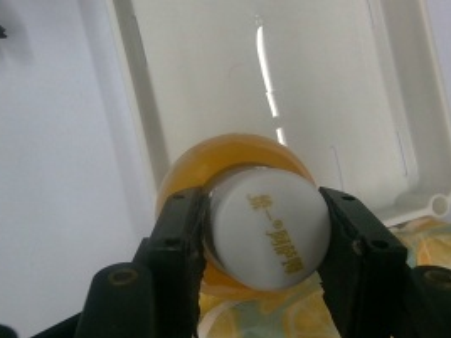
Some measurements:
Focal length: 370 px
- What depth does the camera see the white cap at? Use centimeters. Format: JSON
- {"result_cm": 9.0}
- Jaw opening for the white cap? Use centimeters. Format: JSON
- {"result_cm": 3.0}
